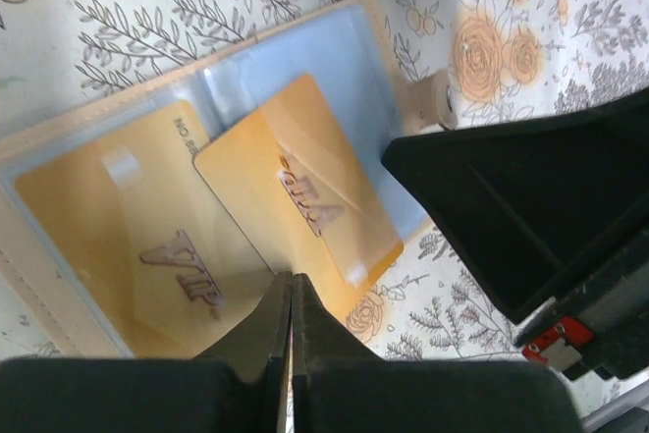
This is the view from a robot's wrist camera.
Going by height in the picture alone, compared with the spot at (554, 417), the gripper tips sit higher.
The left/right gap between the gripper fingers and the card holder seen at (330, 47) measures 0.014 m to the right.
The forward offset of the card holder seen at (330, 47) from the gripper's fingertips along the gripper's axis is 0.074 m.
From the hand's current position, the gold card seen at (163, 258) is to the left.
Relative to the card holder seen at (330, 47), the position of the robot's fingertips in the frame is lower.
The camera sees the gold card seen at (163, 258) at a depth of 0.131 m.
